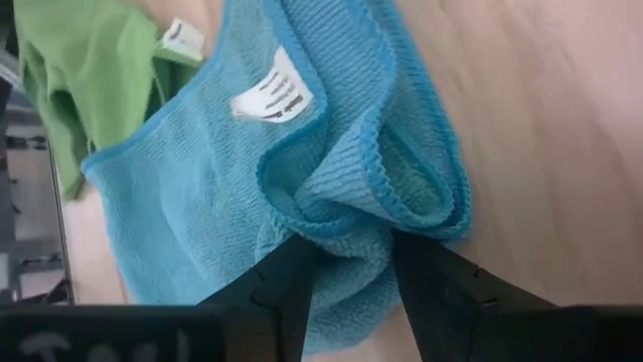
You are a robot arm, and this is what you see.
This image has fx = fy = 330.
- the cloth @ (98, 81) offset left or right of the jaws (millimetres): left by 169
- the blue towel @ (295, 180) offset left or right of the jaws (millimetres): left by 20
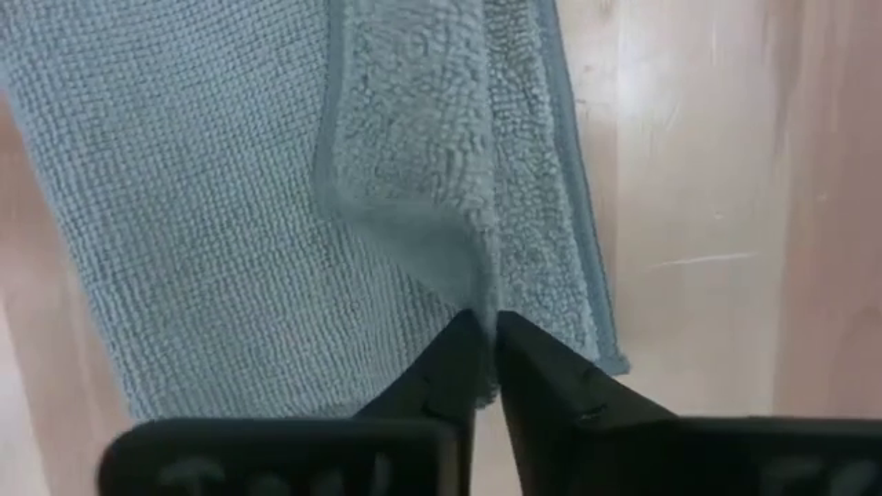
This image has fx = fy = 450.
- the nubby grey towel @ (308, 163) offset left or right of the jaws (millimetres): left by 46
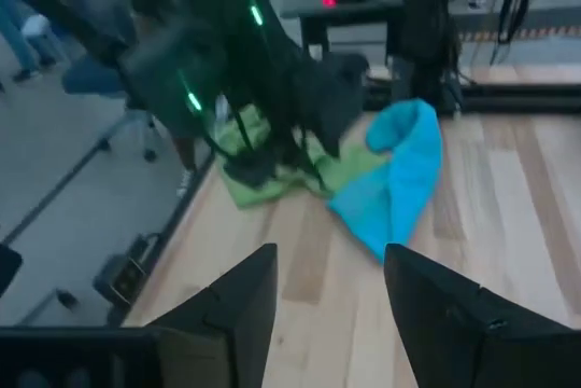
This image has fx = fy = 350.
- the blue towel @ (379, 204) offset left or right of the jaws (millimetres): right by 101
